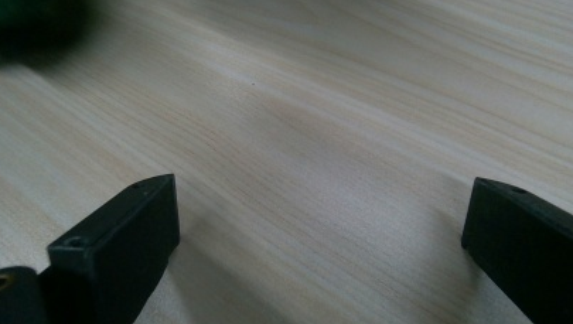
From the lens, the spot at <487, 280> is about 9.2 centimeters away.
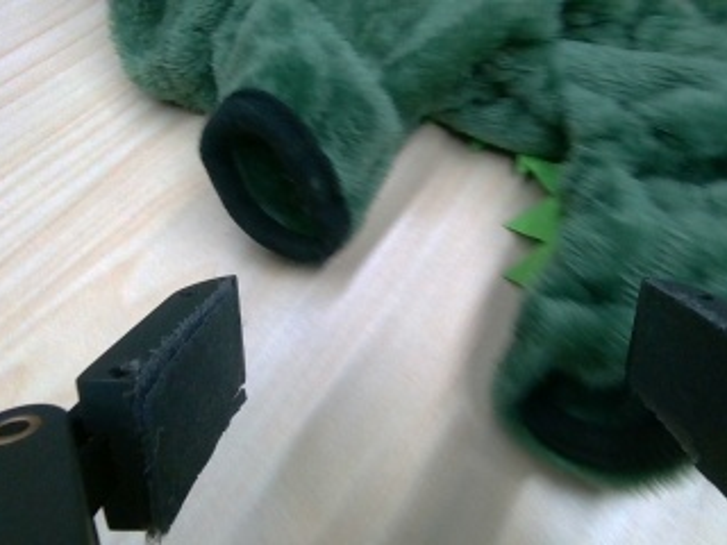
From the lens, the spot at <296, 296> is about 14.7 centimeters away.
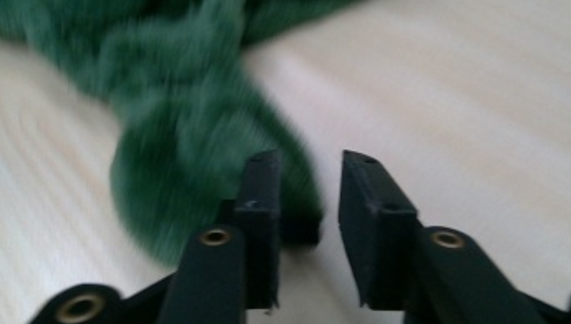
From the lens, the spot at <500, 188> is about 14.5 centimeters away.
